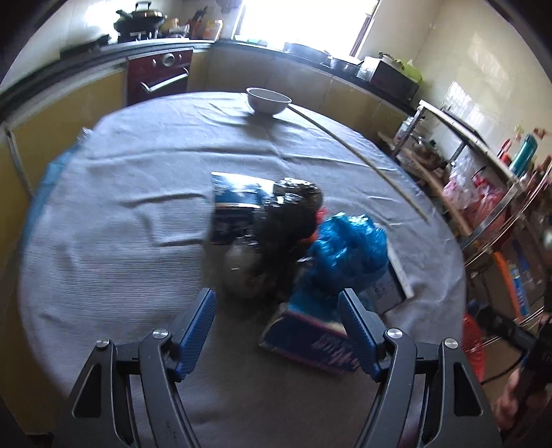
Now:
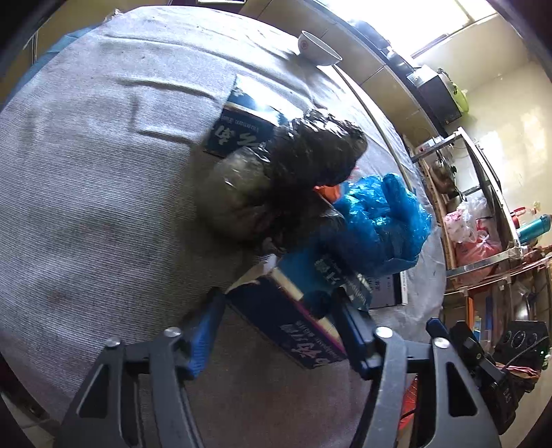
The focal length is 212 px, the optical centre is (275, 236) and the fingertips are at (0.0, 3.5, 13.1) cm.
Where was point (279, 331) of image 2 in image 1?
[312, 351]
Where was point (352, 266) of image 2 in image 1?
[333, 291]
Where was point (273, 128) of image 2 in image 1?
[253, 213]
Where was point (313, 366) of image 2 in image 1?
[352, 369]
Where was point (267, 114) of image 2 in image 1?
[247, 200]
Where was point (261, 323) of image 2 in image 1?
[296, 350]
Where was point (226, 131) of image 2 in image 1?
[224, 225]
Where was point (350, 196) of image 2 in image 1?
[320, 240]
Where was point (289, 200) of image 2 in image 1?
[280, 260]
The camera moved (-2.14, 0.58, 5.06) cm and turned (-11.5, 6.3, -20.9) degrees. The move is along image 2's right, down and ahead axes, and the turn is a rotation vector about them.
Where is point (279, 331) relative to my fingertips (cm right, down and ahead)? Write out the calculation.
In image 1: (312, 351)
Lens distortion: too large to triangulate
Depth ≈ 11.7 cm
Right of the camera ≈ 0.2 cm
Down from the camera ≈ 5.6 cm
From the fingertips = (right, down, depth) − fingertips = (0.2, 5.6, 11.7) − (0.0, 3.5, 13.1) = (0.2, 2.1, -1.4) cm
Between the fingers? maybe
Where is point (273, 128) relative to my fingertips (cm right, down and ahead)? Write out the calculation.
In image 1: (253, 213)
Lens distortion: too large to triangulate
Depth ≈ 13.9 cm
Right of the camera ≈ -0.2 cm
Down from the camera ≈ -7.9 cm
From the fingertips = (right, down, depth) − fingertips = (-0.2, -7.9, 13.9) − (0.0, 3.5, 13.1) = (-0.2, -11.4, 0.8) cm
Between the fingers? no
